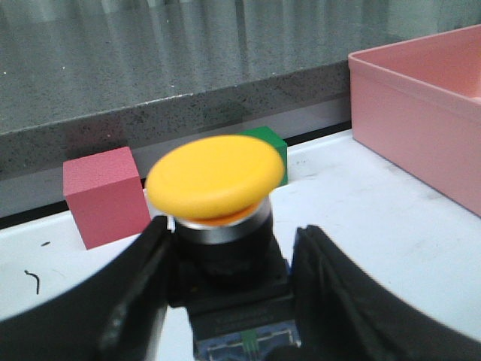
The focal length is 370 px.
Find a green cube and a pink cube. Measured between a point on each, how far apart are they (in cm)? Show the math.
Green cube: pixel (264, 133), depth ~ 38.4 cm
Pink cube: pixel (102, 187), depth ~ 30.1 cm
Offset in the image plane ~ 14.7 cm
Depth offset = 38.4 - 30.1 = 8.3 cm
Distance = sqrt(offset in the image plane**2 + depth offset**2) = sqrt(14.7**2 + 8.3**2) = 16.9 cm
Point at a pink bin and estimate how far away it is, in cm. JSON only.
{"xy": [416, 88], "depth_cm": 33.0}
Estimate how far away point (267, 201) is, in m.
0.111
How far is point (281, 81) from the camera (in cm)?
40.4
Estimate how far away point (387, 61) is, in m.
0.424
